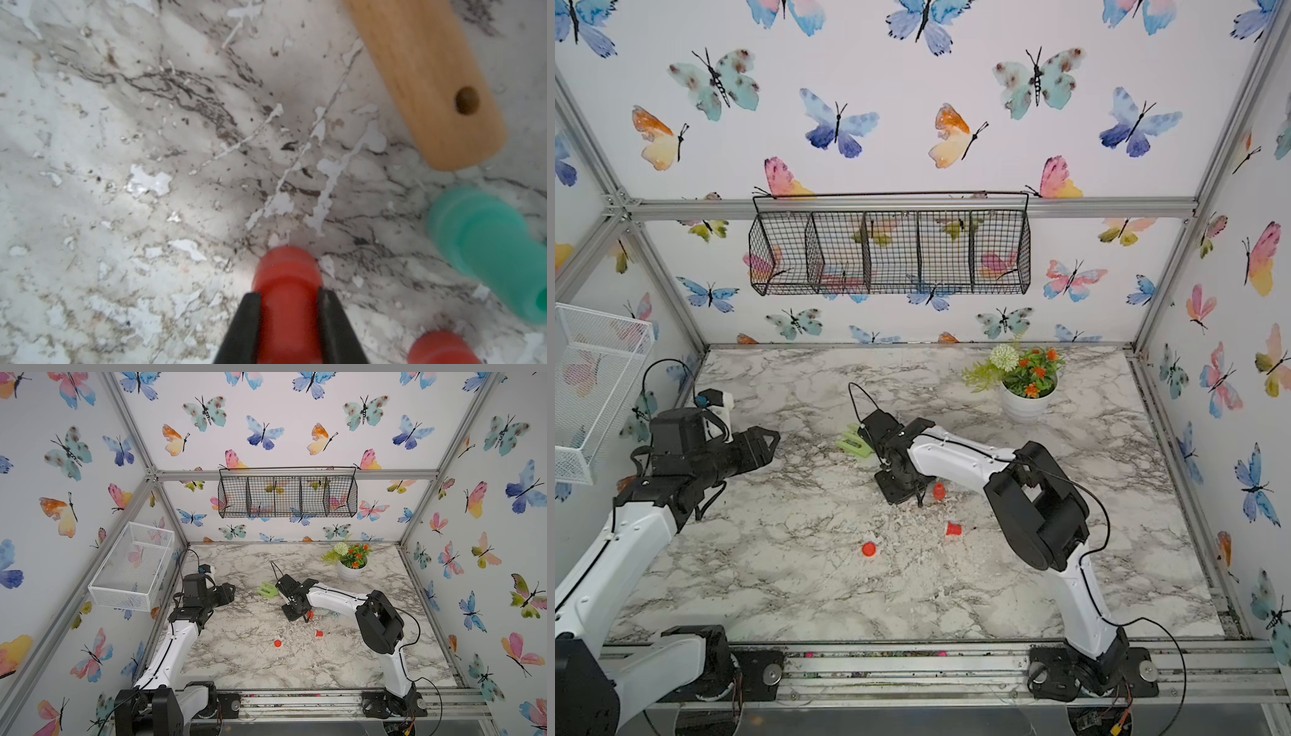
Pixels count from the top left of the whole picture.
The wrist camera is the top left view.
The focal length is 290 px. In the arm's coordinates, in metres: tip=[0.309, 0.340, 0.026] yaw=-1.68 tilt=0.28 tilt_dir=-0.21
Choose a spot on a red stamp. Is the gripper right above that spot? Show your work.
Red stamp: pixel (286, 342)
Where the gripper would land: (283, 311)
Gap right in the picture ~ 0.000 m
Gap up in the picture ~ 0.007 m (as if seen from straight overhead; perspective puts the point's pixel below the landing spot)
Picture right, in the arm's axes = (cos(yaw), sin(yaw)) = (cos(-1.68), sin(-1.68)) = (-0.109, -0.994)
Picture up, in the arm's axes = (-sin(yaw), cos(yaw)) = (0.994, -0.109)
Move = gap right * picture right + gap up * picture up = 0.000 * (-0.109, -0.994) + 0.007 * (0.994, -0.109) = (0.007, -0.001) m
Target = tip + move = (0.309, 0.340) + (0.007, -0.001) = (0.316, 0.339) m
Length of the move = sqrt(0.007**2 + (-0.001)**2) = 0.007 m
Lined up (within 0.02 m)? 0.007 < 0.02, so yes
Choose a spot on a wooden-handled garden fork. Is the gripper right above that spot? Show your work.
Wooden-handled garden fork: pixel (404, 21)
Where the gripper would land: (283, 311)
Gap right in the picture ~ 0.029 m
Gap up in the picture ~ 0.082 m
Picture right, in the arm's axes = (cos(yaw), sin(yaw)) = (cos(-1.68), sin(-1.68)) = (-0.109, -0.994)
Picture up, in the arm's axes = (-sin(yaw), cos(yaw)) = (0.994, -0.109)
Move = gap right * picture right + gap up * picture up = 0.029 * (-0.109, -0.994) + 0.082 * (0.994, -0.109) = (0.078, -0.038) m
Target = tip + move = (0.309, 0.340) + (0.078, -0.038) = (0.387, 0.302) m
Length of the move = sqrt(0.078**2 + (-0.038)**2) = 0.087 m
Lined up (within 0.02 m)? 0.087 >= 0.02, so no
